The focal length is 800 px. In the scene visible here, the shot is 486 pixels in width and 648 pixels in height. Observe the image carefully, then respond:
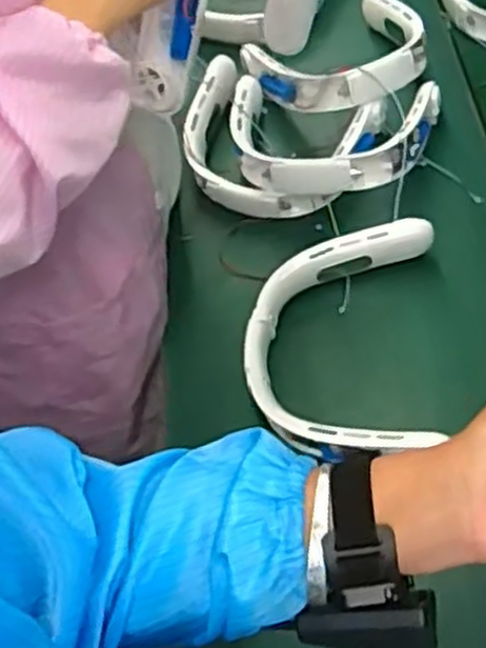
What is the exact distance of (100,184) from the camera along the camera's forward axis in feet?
2.229

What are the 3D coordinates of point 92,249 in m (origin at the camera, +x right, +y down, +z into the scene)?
(-0.123, -0.063, 0.690)

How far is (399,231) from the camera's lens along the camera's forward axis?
0.805 m

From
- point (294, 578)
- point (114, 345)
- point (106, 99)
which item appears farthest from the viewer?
point (114, 345)

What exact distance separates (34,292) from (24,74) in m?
0.211

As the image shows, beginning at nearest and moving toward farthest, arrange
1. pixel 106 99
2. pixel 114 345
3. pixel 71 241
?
1. pixel 106 99
2. pixel 71 241
3. pixel 114 345

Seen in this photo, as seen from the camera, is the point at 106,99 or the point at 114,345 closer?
the point at 106,99

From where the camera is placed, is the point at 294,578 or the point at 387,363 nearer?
the point at 294,578

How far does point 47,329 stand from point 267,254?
28.8 cm

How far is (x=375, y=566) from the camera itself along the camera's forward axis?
1.296 ft

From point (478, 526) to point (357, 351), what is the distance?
1.475ft

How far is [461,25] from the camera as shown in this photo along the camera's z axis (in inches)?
39.86

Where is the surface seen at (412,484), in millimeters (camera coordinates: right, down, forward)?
(85, 80, 395)

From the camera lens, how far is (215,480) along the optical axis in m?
0.428

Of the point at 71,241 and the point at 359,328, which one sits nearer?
the point at 71,241

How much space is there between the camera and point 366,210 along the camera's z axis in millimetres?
890

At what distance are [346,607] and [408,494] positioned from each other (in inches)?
2.94

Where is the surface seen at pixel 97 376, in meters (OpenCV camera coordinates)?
(-0.136, 0.048, 0.799)

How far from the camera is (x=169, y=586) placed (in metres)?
0.410

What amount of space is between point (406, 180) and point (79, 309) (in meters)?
0.399

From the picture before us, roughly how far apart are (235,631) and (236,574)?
0.046 meters

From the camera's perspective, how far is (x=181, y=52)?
67.1 cm

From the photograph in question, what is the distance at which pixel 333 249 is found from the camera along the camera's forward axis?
816 millimetres
